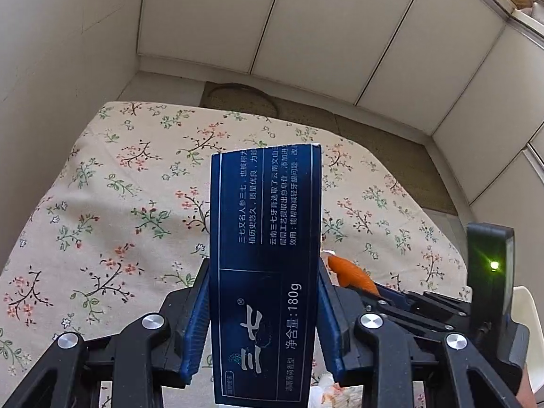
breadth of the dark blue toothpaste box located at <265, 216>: 3.9 cm
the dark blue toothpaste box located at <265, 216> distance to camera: 10.2 cm
